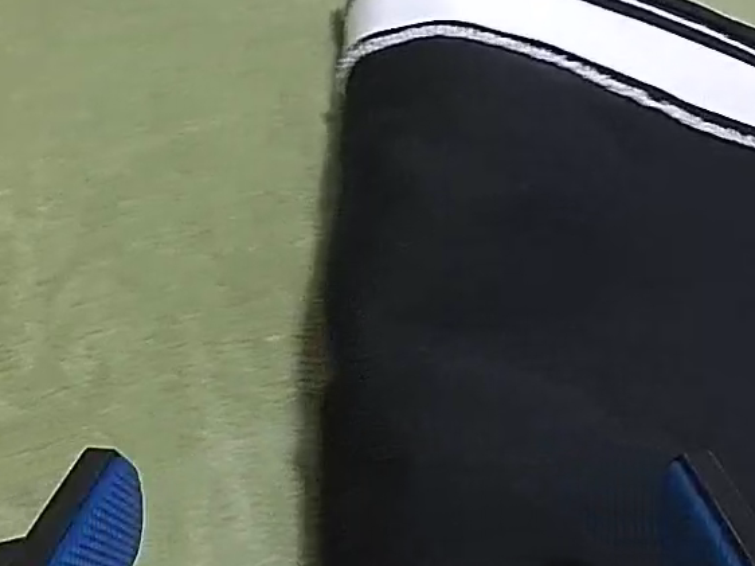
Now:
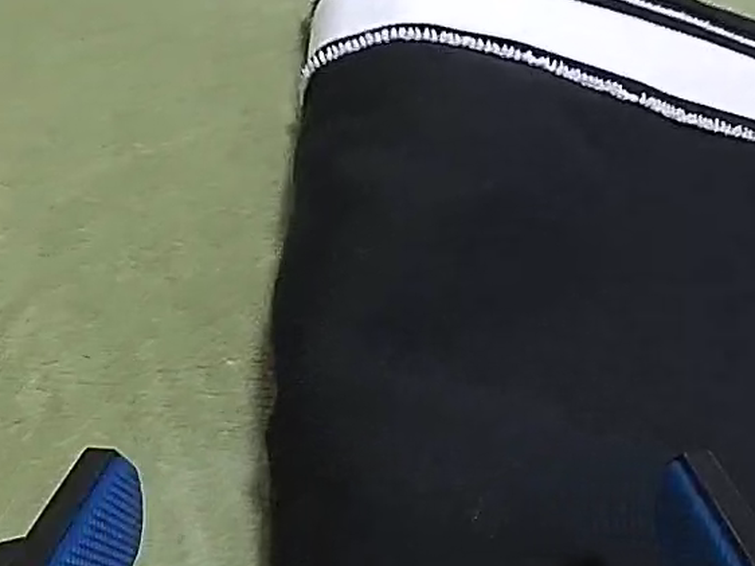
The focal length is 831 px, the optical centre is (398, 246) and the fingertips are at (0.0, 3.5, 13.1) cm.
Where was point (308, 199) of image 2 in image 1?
[352, 188]
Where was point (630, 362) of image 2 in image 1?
[650, 350]
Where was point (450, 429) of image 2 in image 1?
[488, 405]
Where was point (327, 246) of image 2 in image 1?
[372, 236]
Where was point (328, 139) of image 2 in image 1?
[371, 129]
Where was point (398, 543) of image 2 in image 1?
[439, 511]
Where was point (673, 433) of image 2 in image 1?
[684, 432]
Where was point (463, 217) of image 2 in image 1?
[499, 208]
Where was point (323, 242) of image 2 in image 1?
[368, 231]
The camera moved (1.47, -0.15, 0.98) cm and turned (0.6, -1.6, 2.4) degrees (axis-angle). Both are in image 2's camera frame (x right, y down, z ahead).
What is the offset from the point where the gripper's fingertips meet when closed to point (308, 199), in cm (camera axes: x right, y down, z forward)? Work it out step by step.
Same point in image 1: (352, 188)
Lens distortion: small
Corrected for the turn = (352, 188) rotated by (-0.6, 1.6, -2.4) degrees = (373, 198)
Disparity in x = 373 - 308 = 65 px
Pixels from centre = 373 - 398 = -25 px
Depth = (focal length * move right - pixels from centre * move ahead) / disparity = (831 * 1.47 - (-25) * 0.98) / 65 = (1221.57 - (-24.5)) / 65 = 1246.07 / 65 = 19.2 cm
Right of the camera = (x - centre x) * depth / focal length = (308 - 398) * 19.2 / 831 = -2.1 cm
Down from the camera = (y - centre y) * depth / focal length = (199 - 246) * 19.2 / 831 = -1.1 cm
From the fingertips = (right, down, depth) - fingertips = (-2.1, -1.1, 19.2) - (0.0, 3.5, 13.1) = (-2.1, -4.6, 6.1) cm
Between the fingers? no
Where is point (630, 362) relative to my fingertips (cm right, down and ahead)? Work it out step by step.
Same point in image 1: (650, 350)
Lens distortion: small
Corrected for the turn = (650, 350) rotated by (-0.6, 1.6, -2.4) degrees = (680, 349)
Disparity in x = 680 - 630 = 50 px
Pixels from centre = 680 - 398 = 282 px
Depth = (focal length * move right - pixels from centre * move ahead) / disparity = (831 * 1.47 - 282 * 0.98) / 50 = (1221.57 - 276.36) / 50 = 945.21 / 50 = 18.9 cm
Right of the camera ~ 5.5 cm
Down from the camera ~ 2.7 cm
From the fingertips = (right, down, depth) - fingertips = (5.5, 2.7, 18.9) - (0.0, 3.5, 13.1) = (5.5, -0.8, 5.8) cm
Between the fingers? no
